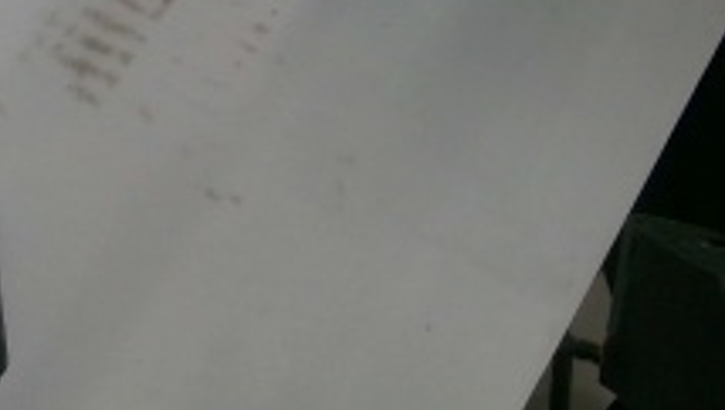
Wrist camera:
In camera coordinates, the spot at pixel (459, 371) has a depth of 32.9 cm.
The scene depth at the spot at pixel (621, 160) is 36.2 cm.
The distance of the spot at pixel (509, 343) from the spot at pixel (28, 120) is about 22.8 cm.
The z-distance from the camera to the spot at pixel (509, 343) is 33.7 cm.
